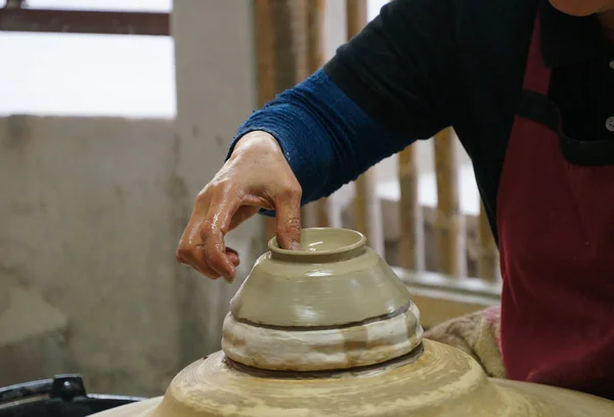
How far does the camera sit from the clay bowl at (320, 308) in mm?
Answer: ~909 mm
Find the distance between the spot at (593, 317) and the camera. Report lengths in mm.
Answer: ~1113 mm
depth of the spot at (598, 164)
Report lengths in mm.
Answer: ~1081 mm
What distance separates the spot at (289, 259) from the camera in mm?
Answer: ~931 mm
